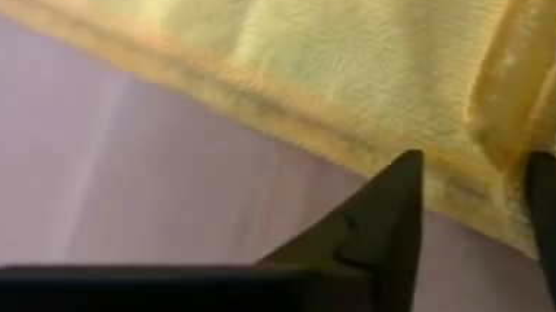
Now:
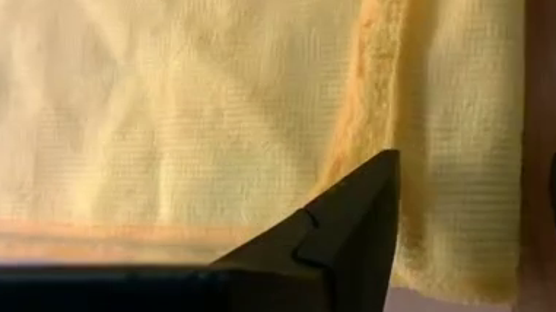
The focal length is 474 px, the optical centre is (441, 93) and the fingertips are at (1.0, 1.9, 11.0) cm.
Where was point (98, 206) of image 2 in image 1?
[170, 19]
